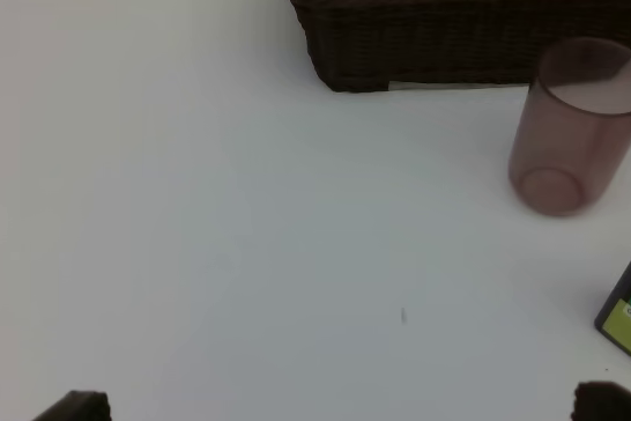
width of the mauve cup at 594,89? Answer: Around 0.066 meters across.
